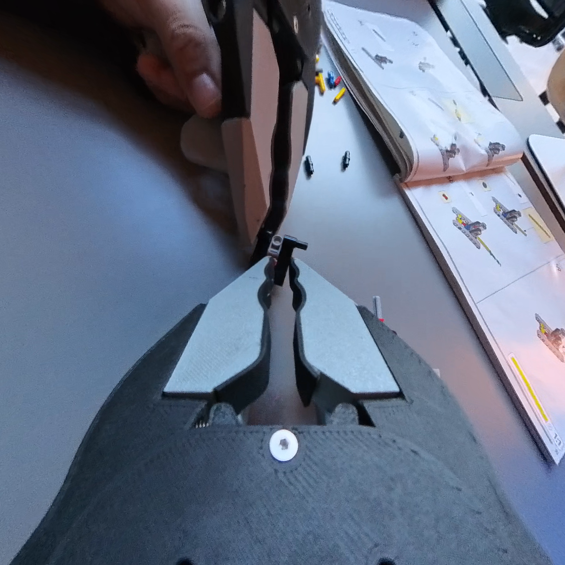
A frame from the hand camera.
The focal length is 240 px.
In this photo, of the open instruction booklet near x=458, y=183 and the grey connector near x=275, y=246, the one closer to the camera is the grey connector.
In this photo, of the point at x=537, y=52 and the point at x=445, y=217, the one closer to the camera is the point at x=445, y=217.
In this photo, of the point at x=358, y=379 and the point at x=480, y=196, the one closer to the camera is the point at x=358, y=379.
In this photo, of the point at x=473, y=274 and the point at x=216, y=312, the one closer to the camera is the point at x=216, y=312.
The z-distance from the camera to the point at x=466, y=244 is 229 mm.
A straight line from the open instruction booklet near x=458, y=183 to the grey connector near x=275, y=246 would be 239 mm long.
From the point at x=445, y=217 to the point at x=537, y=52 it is 3961 mm.
